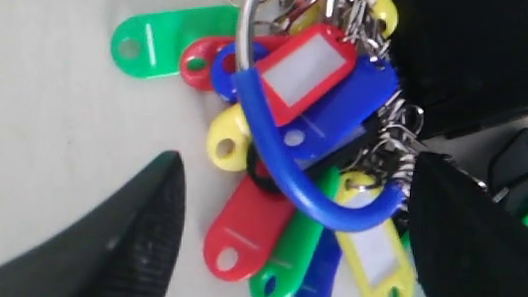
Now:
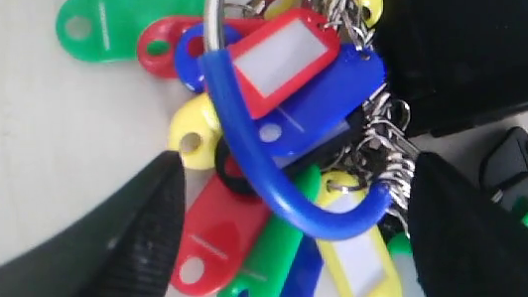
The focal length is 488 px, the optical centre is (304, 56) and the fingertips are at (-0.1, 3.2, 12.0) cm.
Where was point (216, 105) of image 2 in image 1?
[247, 115]
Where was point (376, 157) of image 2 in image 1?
[391, 158]
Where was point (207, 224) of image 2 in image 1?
[240, 219]
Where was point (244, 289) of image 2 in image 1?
[273, 276]
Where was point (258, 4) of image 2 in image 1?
[284, 21]
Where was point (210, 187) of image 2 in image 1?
[243, 186]
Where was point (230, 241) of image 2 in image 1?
[260, 234]
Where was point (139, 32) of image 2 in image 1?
[181, 51]
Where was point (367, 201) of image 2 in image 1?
[381, 197]
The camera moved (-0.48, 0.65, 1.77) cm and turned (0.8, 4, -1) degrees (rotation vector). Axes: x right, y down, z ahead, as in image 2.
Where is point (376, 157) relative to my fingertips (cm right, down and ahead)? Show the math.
Match in image 1: (391, 158)
Lens distortion: small
Corrected for the turn = (391, 158) rotated by (-0.8, -4, 1) degrees = (355, 165)
Shift in x = 355 - 376 = -21 px
Pixels from centre = 355 - 304 = 51 px
Depth = (focal length · move right - pixels from centre · move ahead) / shift = (488 · (-0.48) - 51 · 1.77) / (-21) = (-234.24 - 90.27) / (-21) = -324.51 / (-21) = 15.5 cm
Right of the camera = (x - centre x) · depth / focal length = (376 - 304) · 15.5 / 488 = 2.3 cm
Down from the camera = (y - centre y) · depth / focal length = (157 - 56) · 15.5 / 488 = 3.2 cm
Offset = (right, down, depth) - fingertips = (2.3, 3.2, 15.5) - (-0.1, 3.2, 12.0) = (2.4, 0.0, 3.5) cm
Between the fingers? no
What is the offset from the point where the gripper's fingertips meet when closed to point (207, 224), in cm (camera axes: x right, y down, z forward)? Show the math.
Match in image 1: (240, 219)
Lens distortion: small
Corrected for the turn = (240, 219) rotated by (-0.8, -4, 1) degrees = (202, 227)
Shift in x = 202 - 207 = -5 px, too small to triangulate
Depth ≈ 13.0 cm
Right of the camera = (x - centre x) · depth / focal length = (207 - 304) · 13.0 / 488 = -2.6 cm
Down from the camera = (y - centre y) · depth / focal length = (224 - 56) · 13.0 / 488 = 4.5 cm
Offset = (right, down, depth) - fingertips = (-2.6, 4.5, 13.0) - (-0.1, 3.2, 12.0) = (-2.5, 1.3, 1.0) cm
Between the fingers? maybe
